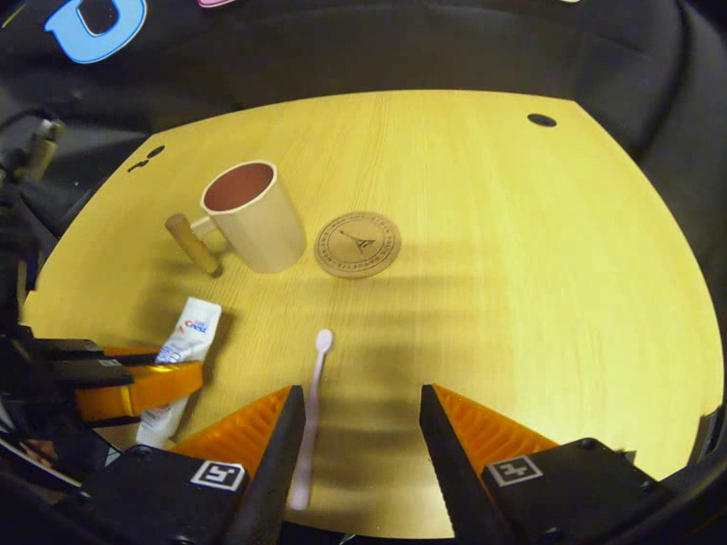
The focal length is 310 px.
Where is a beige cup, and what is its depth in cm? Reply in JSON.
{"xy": [265, 242], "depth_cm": 28.3}
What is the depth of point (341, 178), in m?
0.405
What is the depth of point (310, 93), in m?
0.583
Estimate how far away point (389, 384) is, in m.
0.222
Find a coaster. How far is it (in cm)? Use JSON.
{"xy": [360, 237], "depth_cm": 32.4}
